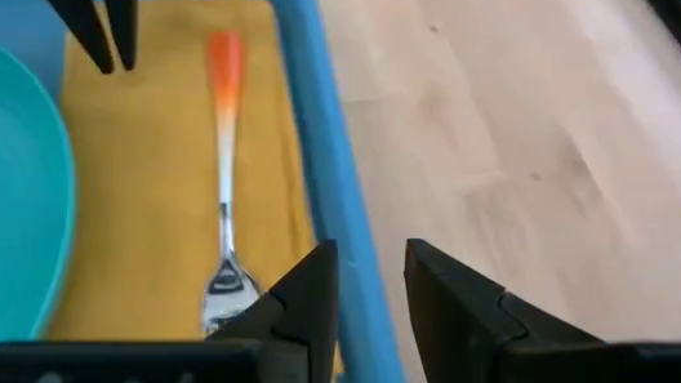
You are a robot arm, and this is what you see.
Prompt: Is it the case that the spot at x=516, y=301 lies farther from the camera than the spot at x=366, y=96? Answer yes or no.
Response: No.

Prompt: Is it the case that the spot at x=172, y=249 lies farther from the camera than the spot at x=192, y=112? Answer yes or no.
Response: No.

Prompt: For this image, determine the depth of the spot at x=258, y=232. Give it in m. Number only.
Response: 0.190

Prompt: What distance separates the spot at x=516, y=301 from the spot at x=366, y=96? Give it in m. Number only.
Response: 0.191

